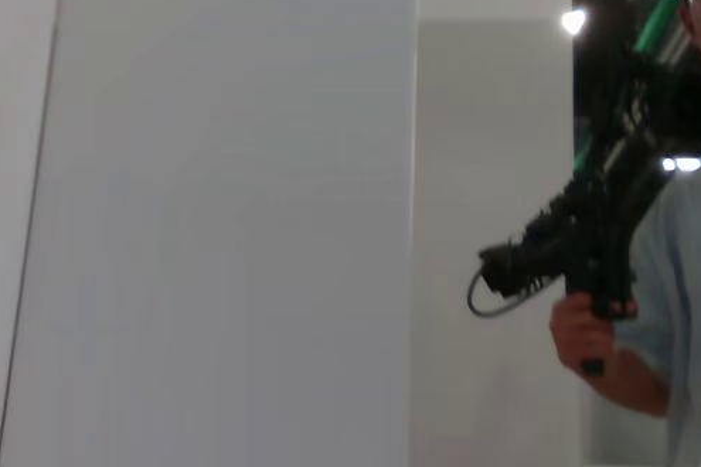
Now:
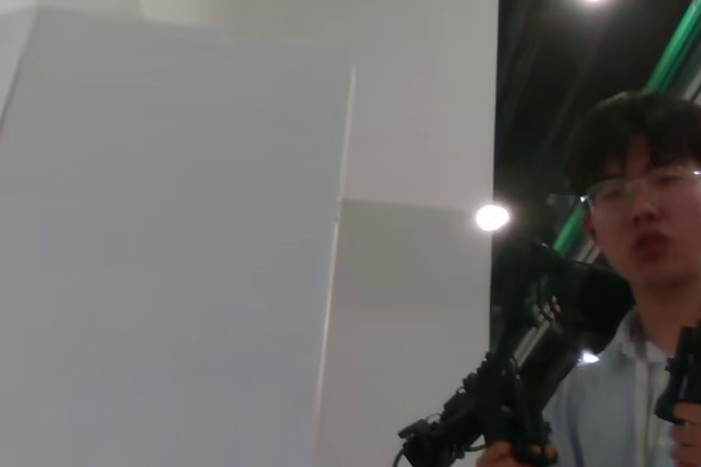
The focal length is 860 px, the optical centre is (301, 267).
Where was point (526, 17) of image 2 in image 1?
out of view
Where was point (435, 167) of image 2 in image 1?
out of view
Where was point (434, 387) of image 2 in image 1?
[518, 209]
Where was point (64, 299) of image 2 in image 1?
[150, 159]
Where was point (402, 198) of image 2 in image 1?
[475, 14]
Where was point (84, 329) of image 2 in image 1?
[173, 187]
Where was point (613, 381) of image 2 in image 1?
out of view
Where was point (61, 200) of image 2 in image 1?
[133, 58]
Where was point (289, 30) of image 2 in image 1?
out of view
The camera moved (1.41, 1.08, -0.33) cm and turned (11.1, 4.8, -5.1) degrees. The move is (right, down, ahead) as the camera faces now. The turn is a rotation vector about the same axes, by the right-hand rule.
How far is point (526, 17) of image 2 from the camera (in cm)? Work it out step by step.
In image 1: out of view, so can't triangulate
Depth ≈ 420.2 cm
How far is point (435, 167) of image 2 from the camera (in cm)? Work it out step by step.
In image 1: out of view, so can't triangulate
Depth ≈ 211.9 cm
